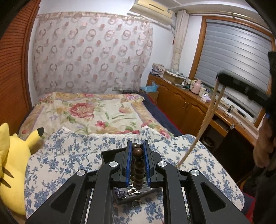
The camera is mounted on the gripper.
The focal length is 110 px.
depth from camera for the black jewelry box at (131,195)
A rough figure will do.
Roughly 0.18 m.

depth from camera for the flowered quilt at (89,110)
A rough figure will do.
Roughly 0.96 m.

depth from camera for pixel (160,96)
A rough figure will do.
Roughly 1.90 m.

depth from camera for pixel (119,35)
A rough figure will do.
Roughly 1.45 m.

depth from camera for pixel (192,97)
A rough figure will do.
Roughly 1.34 m.

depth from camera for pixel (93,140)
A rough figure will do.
Roughly 0.64 m.

